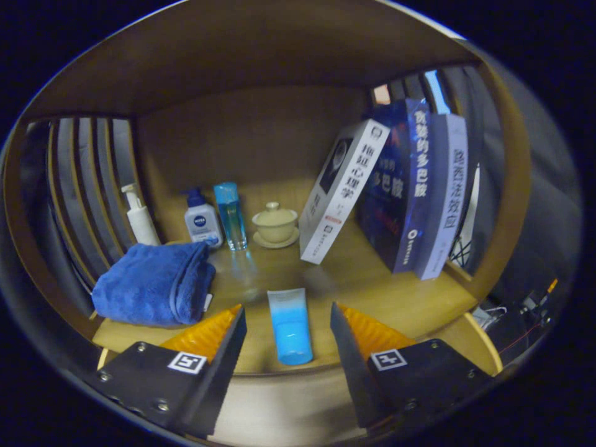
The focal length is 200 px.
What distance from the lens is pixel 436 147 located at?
0.597 feet

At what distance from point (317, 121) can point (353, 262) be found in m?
0.326

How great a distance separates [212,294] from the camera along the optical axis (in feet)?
0.829

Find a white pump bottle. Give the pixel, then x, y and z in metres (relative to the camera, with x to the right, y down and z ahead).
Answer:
[141, 218], at (-0.289, -0.014, 0.297)

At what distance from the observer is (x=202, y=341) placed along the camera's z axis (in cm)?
8.1

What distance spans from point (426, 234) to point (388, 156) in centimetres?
13.2

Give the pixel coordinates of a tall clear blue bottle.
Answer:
[231, 216]

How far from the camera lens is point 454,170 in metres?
0.172

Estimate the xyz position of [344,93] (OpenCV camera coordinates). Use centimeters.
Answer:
(10.5, -33.3, 35.6)

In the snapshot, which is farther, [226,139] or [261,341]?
[226,139]

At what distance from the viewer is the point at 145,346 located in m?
0.056

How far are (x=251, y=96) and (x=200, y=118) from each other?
0.117m

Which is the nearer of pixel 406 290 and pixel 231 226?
pixel 406 290

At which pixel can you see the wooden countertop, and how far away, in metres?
(385, 292), 0.233 metres

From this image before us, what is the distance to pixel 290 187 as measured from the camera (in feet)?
1.403

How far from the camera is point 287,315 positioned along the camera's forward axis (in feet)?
0.622

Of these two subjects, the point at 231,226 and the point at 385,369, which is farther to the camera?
the point at 231,226

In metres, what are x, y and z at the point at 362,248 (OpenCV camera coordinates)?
(0.113, 0.050, 0.343)

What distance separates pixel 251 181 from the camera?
1.342ft

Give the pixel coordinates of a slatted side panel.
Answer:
(87, 186)

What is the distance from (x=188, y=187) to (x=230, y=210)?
145mm

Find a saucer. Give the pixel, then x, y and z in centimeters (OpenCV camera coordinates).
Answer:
[269,245], at (-5.1, 4.5, 35.5)

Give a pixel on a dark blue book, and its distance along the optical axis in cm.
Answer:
(402, 186), 23.0 cm
